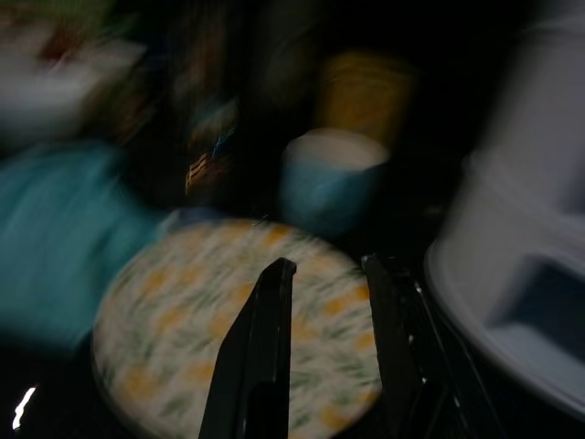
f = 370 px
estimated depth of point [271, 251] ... 329mm.
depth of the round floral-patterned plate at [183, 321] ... 264mm.
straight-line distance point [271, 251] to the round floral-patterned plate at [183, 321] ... 99mm.
